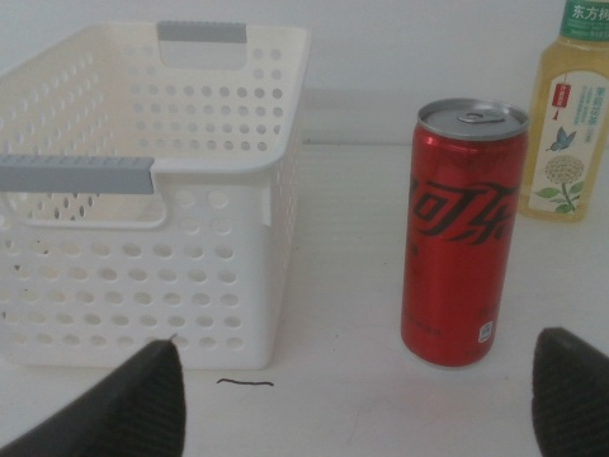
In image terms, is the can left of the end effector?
no
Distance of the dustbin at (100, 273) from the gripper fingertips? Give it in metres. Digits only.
0.205
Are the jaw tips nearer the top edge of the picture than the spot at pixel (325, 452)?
yes
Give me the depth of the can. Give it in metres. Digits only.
0.286
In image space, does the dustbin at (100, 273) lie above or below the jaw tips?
above
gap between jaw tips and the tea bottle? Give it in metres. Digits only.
0.374
